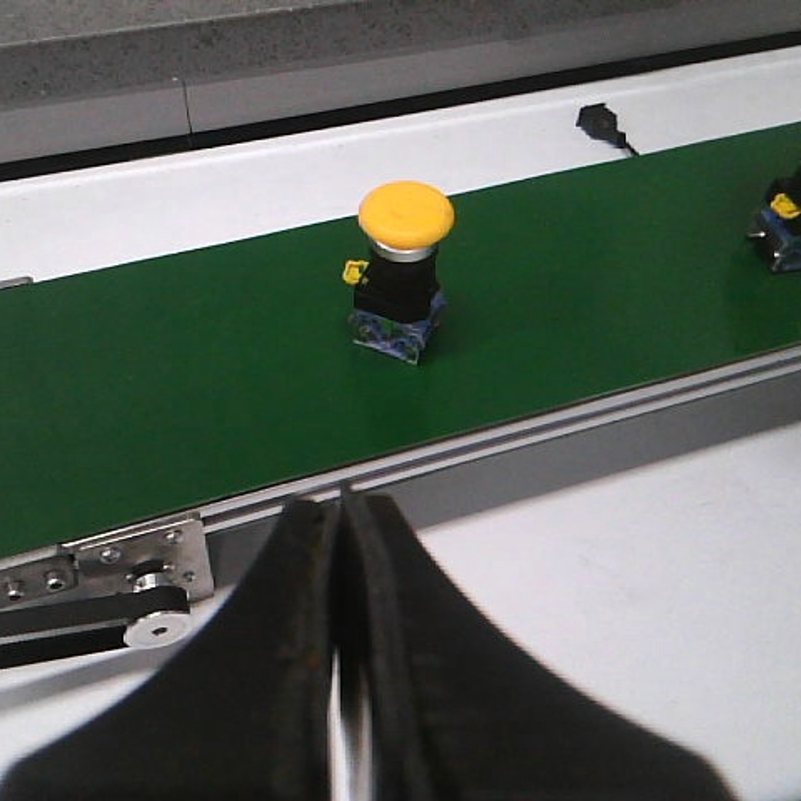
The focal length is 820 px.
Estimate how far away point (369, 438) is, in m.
0.34
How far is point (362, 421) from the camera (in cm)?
34.9
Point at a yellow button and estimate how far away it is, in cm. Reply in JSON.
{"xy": [408, 216], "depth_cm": 32.0}
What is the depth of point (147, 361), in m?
0.37
